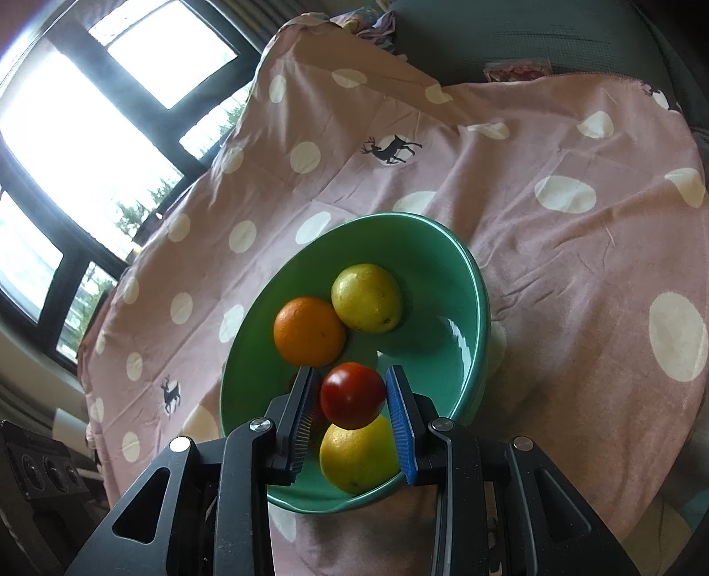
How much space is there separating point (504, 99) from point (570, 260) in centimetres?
35.4

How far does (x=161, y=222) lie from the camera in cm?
54.7

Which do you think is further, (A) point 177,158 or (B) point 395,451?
(A) point 177,158

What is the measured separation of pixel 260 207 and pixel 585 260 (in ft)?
1.726

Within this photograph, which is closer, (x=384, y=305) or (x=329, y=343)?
(x=384, y=305)

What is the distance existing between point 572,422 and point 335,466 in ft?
0.456

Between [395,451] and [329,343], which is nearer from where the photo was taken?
[395,451]

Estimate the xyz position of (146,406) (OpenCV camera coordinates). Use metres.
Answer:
(-0.432, 0.218, 0.423)

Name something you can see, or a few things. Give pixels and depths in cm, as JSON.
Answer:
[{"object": "lemon", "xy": [358, 456], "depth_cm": 12.8}, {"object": "round red tomato", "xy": [353, 394], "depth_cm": 10.1}]

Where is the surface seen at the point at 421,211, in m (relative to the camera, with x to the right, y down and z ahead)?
(0.078, -0.104, 0.291)

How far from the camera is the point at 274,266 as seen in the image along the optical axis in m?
0.408

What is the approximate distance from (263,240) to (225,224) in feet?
0.391

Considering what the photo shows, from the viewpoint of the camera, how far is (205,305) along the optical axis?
475 mm

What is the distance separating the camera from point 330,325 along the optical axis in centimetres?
22.4

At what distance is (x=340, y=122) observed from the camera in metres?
0.430

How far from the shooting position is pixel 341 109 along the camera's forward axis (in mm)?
418

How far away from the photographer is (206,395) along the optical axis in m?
0.290

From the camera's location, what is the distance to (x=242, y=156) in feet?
1.640
